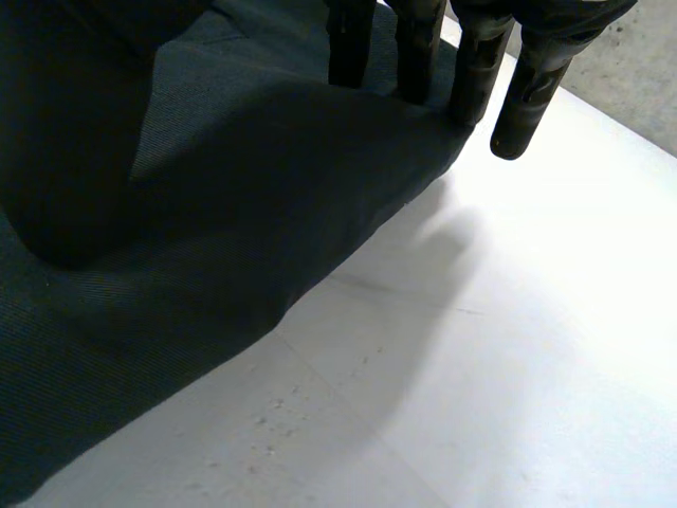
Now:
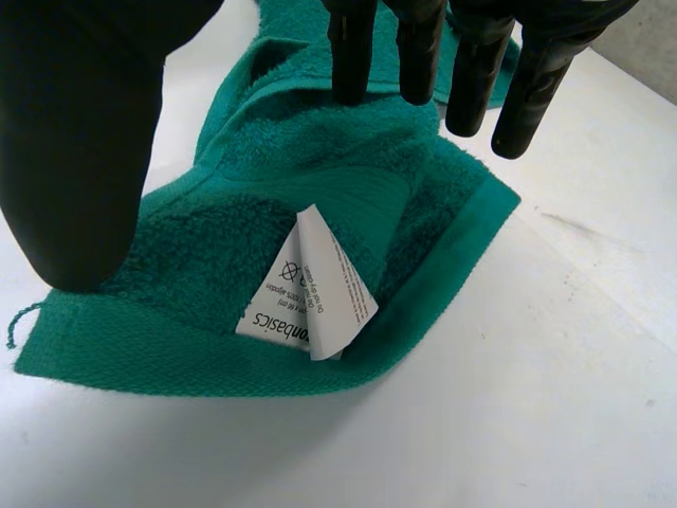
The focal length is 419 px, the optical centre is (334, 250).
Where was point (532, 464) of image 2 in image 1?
out of view
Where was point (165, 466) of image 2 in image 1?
out of view
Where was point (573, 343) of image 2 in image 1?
out of view
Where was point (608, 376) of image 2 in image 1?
out of view
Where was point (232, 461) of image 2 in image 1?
out of view
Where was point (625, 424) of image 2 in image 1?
out of view
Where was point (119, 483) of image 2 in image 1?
out of view
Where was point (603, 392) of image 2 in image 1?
out of view
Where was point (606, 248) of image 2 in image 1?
[406, 317]
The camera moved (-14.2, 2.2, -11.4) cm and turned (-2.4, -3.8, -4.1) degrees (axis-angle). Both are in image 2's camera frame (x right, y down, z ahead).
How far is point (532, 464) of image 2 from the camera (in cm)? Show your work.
In image 1: out of view, so can't triangulate
Depth: about 15.5 cm
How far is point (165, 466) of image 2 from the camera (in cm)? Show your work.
In image 1: out of view, so can't triangulate
Depth: about 12.0 cm
